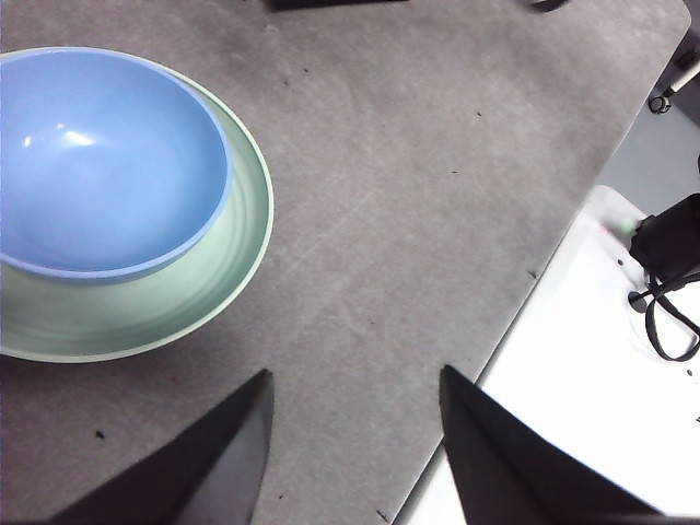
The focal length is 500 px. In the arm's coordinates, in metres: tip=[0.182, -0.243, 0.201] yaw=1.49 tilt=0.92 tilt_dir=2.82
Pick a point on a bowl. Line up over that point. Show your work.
Bowl: pixel (100, 164)
Spot straight below the gripper: (259, 476)
Error right in the image: about -0.112 m
Error up in the image: about 0.155 m
Image right, in the arm's axes = (cos(yaw), sin(yaw)) = (cos(1.49), sin(1.49)) = (0.081, 0.997)
Image up, in the arm's axes = (-sin(yaw), cos(yaw)) = (-0.997, 0.081)
Move = error right * image right + error up * image up = -0.112 * (0.081, 0.997) + 0.155 * (-0.997, 0.081) = (-0.164, -0.099) m
New position = tip + move = (0.182, -0.243) + (-0.164, -0.099) = (0.018, -0.342) m
Length of the move = sqrt((-0.164)^2 + (-0.099)^2) = 0.192 m
Lined up to begin with (within 0.02 m)? 0.192 >= 0.02, so no
